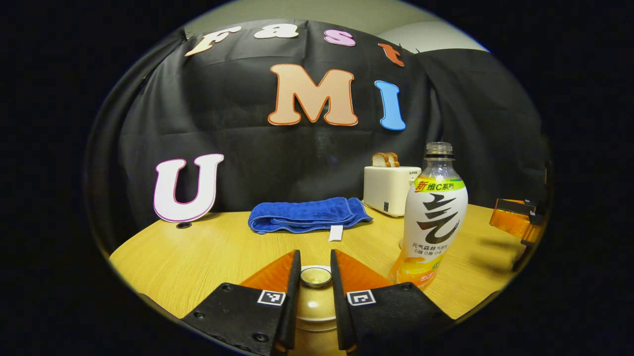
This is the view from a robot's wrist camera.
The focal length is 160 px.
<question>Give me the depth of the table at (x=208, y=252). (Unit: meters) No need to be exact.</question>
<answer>0.25 m from the camera.</answer>
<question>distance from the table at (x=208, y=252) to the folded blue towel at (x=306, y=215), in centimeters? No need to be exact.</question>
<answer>30 cm or so.</answer>
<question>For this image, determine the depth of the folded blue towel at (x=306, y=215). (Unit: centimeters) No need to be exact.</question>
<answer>Roughly 46 cm from the viewpoint.</answer>
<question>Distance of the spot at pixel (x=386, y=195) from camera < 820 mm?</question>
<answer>yes</answer>
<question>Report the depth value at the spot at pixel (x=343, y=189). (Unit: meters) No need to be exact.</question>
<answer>Its depth is about 0.71 m.</answer>
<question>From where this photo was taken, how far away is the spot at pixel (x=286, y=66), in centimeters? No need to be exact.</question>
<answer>That's 49 cm.</answer>
